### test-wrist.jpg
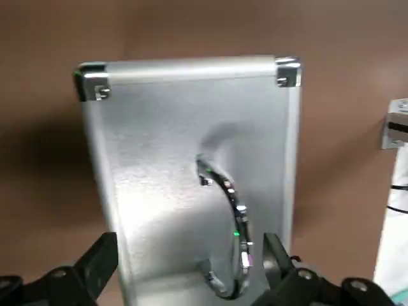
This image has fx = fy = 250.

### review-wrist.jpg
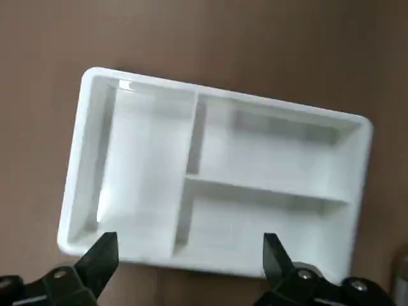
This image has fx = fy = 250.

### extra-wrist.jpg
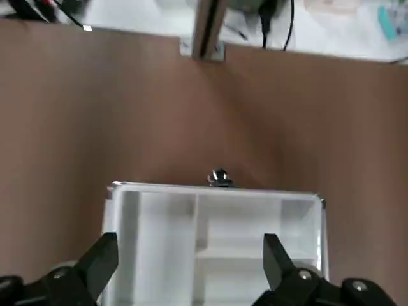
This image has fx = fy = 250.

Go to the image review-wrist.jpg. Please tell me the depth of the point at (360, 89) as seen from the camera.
23.9 cm
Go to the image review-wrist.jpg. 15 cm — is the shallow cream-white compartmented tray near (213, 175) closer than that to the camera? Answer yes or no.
No
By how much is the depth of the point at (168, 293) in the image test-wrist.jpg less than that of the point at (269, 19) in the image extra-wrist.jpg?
27.4 cm
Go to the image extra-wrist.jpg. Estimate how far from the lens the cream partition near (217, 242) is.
32.0 cm
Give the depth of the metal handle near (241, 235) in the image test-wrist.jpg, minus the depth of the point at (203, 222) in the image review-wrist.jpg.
-6.4 cm
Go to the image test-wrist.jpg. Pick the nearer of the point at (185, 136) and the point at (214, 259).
The point at (185, 136)
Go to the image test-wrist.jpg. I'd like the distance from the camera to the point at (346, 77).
34.9 cm
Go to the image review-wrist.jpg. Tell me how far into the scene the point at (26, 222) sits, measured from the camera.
21.8 cm
